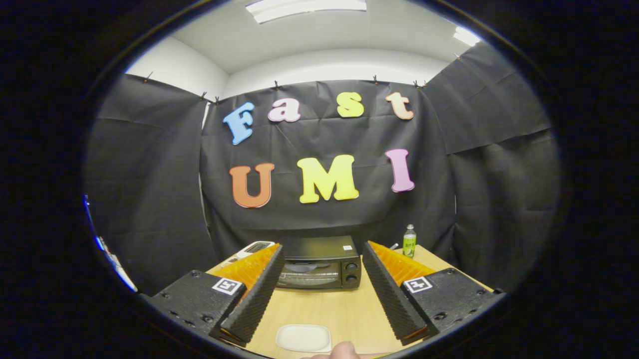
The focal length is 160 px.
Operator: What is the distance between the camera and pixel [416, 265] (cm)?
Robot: 8.8 cm
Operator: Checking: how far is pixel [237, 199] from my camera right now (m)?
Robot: 0.971 m
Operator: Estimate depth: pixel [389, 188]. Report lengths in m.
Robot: 0.944 m
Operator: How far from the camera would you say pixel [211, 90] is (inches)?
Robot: 44.1 in
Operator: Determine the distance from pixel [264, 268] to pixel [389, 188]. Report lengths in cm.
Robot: 95.7 cm
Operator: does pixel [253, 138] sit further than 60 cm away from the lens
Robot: yes
